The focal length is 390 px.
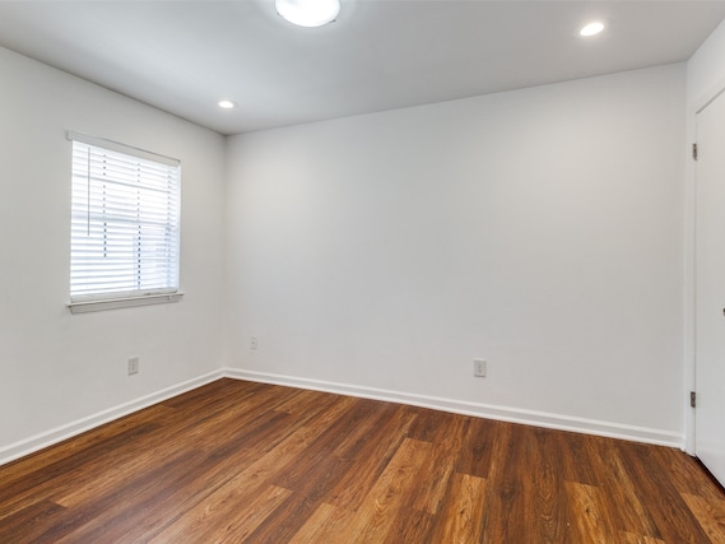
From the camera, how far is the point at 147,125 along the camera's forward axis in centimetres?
309

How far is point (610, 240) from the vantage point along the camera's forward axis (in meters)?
2.69

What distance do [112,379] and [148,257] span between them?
99 cm

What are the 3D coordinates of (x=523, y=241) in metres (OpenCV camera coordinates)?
(1.19, -0.23, 2.90)

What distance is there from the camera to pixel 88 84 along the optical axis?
265 centimetres

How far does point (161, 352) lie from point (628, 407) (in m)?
3.58

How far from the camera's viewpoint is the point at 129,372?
2.97 meters

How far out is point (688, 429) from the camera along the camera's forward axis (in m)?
2.47

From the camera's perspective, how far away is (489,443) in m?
2.56

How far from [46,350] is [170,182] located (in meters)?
1.63

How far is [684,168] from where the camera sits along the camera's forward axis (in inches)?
99.8

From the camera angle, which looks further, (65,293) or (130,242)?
(130,242)

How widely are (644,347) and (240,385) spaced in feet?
10.8

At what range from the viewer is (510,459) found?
236 cm

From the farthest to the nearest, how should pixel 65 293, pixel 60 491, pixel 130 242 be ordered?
pixel 130 242, pixel 65 293, pixel 60 491

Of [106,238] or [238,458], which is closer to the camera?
[238,458]

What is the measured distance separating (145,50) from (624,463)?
3761mm

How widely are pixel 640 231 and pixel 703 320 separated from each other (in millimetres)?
649

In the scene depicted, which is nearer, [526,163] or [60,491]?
[60,491]

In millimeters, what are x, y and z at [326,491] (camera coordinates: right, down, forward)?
(-189, 1140, 1996)

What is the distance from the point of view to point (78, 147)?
2607 mm

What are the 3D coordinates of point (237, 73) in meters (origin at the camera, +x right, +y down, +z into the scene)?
(-0.85, -1.34, 2.57)

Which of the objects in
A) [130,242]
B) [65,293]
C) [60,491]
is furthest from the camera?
[130,242]
